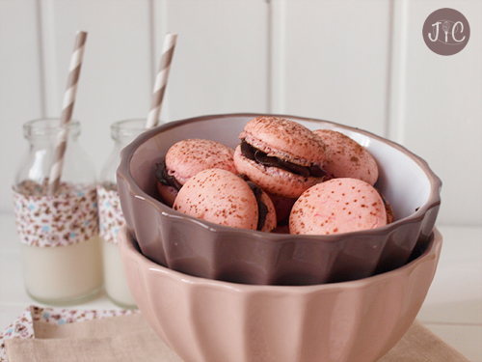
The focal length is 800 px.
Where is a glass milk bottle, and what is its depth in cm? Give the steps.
Pixel: (115, 213)
Endpoints: (113, 300), (120, 121)
Size in pixels = sqrt((120 - 113)^2 + (300 - 121)^2) = 179 px
True size ≈ 12.7 cm
Distance from the camera = focal length * true size / size in pixels = 800 * 12.7 / 179 = 56.8 cm
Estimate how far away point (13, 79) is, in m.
0.72
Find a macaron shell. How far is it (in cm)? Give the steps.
Pixel: (337, 208)
Endpoints: (290, 214), (383, 202)
Size in pixels = sqrt((383 - 290)^2 + (214 - 202)^2) = 94 px
True size ≈ 4.0 cm
Distance from the camera = focal length * true size / size in pixels = 800 * 4.0 / 94 = 34.0 cm
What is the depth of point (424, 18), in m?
0.67
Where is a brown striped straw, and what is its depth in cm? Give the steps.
Pixel: (67, 112)
Endpoints: (52, 193), (81, 31)
Size in pixels = sqrt((81 - 52)^2 + (193 - 31)^2) = 165 px
True size ≈ 11.8 cm
Distance from the camera = focal length * true size / size in pixels = 800 * 11.8 / 165 = 57.2 cm
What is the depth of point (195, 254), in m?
0.32
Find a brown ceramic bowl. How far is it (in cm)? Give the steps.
Pixel: (265, 247)
Endpoints: (123, 207), (433, 224)
Size in pixels = sqrt((433 - 123)^2 + (224 - 207)^2) = 310 px
True size ≈ 12.7 cm
Distance from the camera = focal length * true size / size in pixels = 800 * 12.7 / 310 = 32.8 cm
